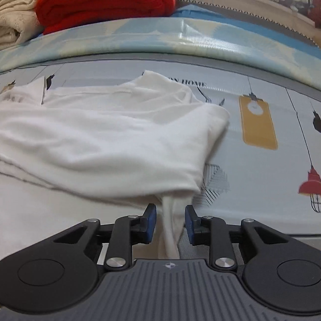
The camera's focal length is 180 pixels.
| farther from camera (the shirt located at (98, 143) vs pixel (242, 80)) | pixel (242, 80) |
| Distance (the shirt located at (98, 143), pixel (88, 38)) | 47.2 cm |
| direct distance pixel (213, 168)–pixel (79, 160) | 15.8 cm |
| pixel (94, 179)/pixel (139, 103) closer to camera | pixel (94, 179) |
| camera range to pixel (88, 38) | 44.9 cm |
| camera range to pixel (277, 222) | 18.2 cm |
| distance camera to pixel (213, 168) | 22.4 cm |
